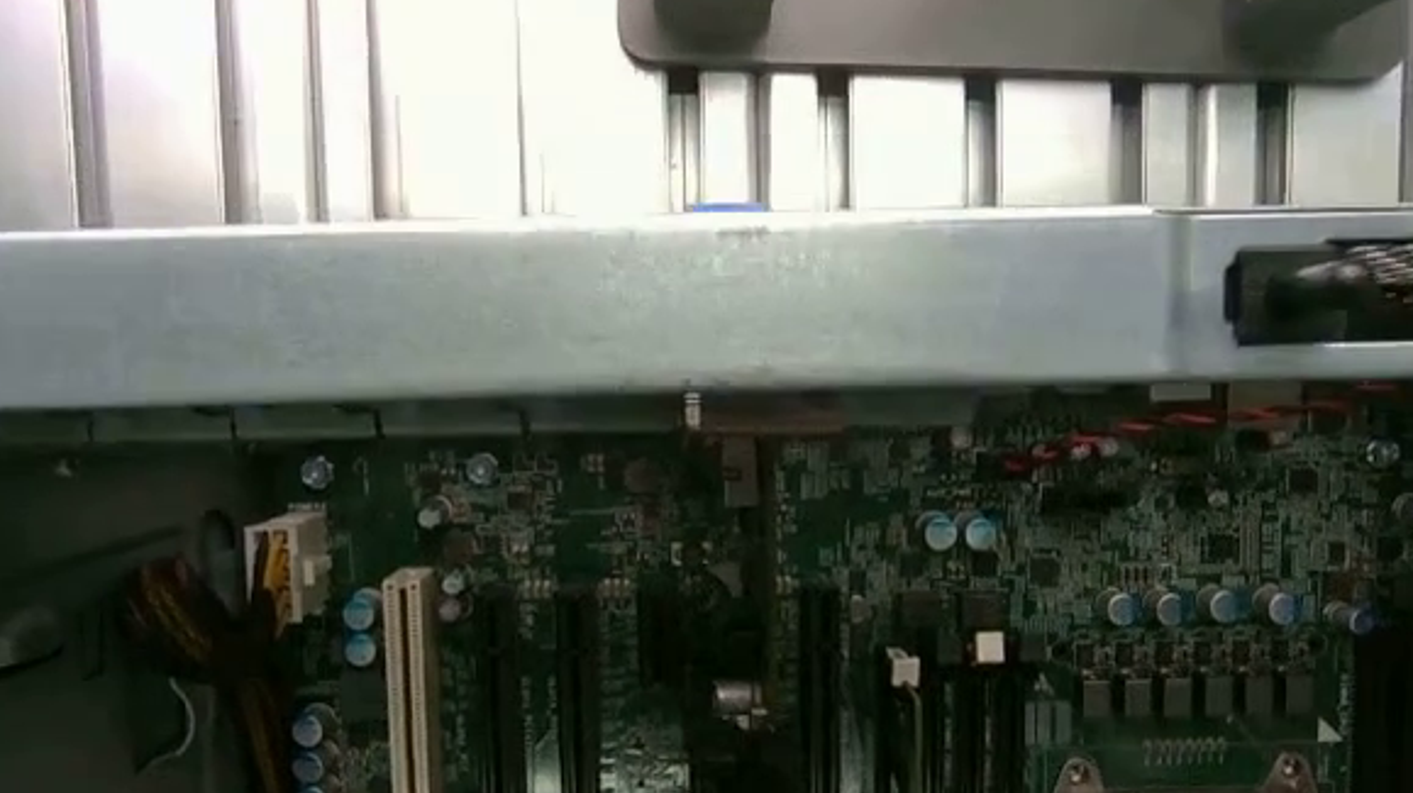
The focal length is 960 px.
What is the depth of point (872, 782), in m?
0.249
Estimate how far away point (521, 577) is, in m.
0.247
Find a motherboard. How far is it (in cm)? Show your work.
Pixel: (1065, 616)
Opposite edges: (289, 664), (1353, 664)
Span in the image = 1353 - 289 = 1064 px
Actual span ≈ 27.8 cm
Distance from the camera = focal length × actual span / span in the image = 960 × 27.8 / 1064 = 25.1 cm
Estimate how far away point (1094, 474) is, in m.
0.244
